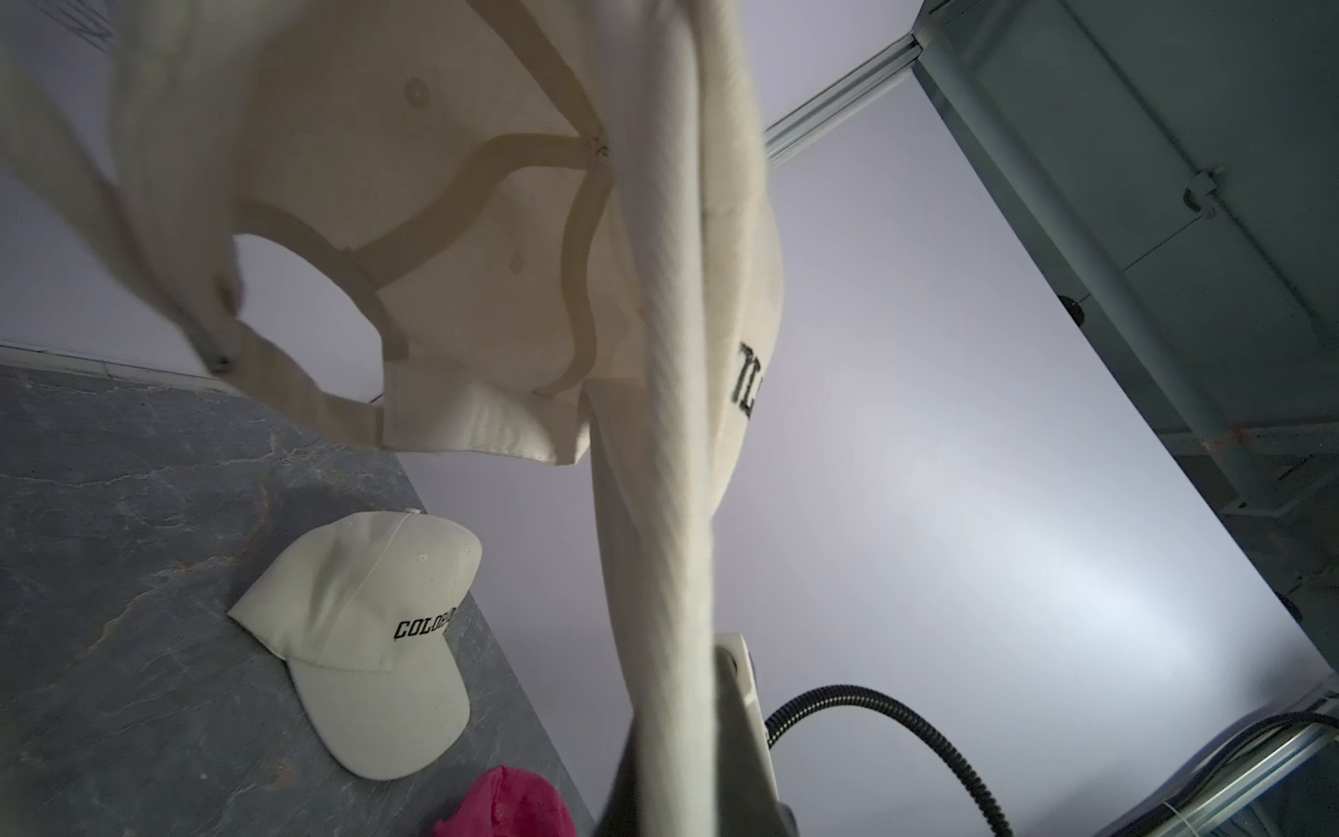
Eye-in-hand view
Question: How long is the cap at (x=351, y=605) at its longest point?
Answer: ~23.1cm

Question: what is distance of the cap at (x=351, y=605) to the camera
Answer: ~38.7cm

